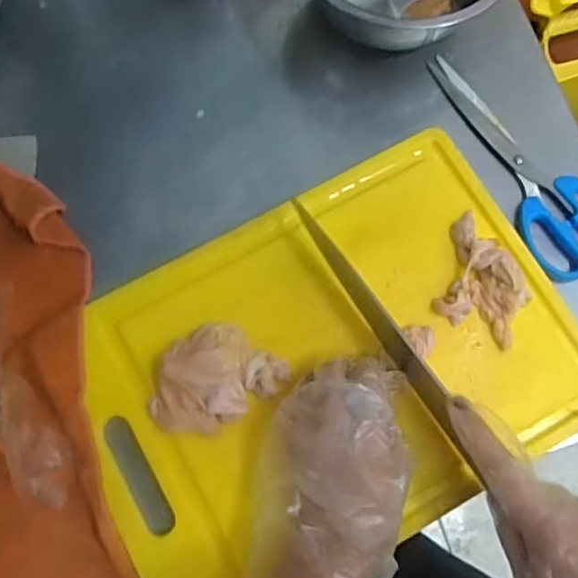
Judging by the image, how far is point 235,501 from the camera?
40.7cm

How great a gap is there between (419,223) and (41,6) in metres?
0.360

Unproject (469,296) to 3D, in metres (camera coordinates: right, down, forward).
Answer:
(0.128, 0.005, 0.444)

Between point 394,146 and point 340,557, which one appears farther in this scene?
point 394,146

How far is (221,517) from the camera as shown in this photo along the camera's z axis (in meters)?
0.404

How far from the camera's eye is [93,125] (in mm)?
502

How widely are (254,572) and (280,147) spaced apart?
31.0 cm

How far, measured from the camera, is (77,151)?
19.30 inches

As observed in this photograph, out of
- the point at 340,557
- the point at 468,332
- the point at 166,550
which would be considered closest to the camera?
the point at 340,557

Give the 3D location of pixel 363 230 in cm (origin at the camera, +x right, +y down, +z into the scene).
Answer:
(5.5, -4.3, 46.5)

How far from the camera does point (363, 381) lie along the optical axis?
1.243ft

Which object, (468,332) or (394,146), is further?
(394,146)

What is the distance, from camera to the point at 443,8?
527mm

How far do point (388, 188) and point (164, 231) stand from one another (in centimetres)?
17.3

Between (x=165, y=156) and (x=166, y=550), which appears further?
(x=165, y=156)

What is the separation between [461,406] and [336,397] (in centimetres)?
7.6

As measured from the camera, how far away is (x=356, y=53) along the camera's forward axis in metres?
0.521

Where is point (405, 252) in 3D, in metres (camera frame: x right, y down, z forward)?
(0.086, -0.026, 0.462)

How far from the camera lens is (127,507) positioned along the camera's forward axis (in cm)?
40.6

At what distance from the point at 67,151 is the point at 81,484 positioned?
25.4cm

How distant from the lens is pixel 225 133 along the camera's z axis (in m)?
0.500

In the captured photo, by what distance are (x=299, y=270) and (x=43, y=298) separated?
0.191m

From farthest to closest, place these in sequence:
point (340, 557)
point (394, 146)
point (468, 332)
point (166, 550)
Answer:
1. point (394, 146)
2. point (468, 332)
3. point (166, 550)
4. point (340, 557)
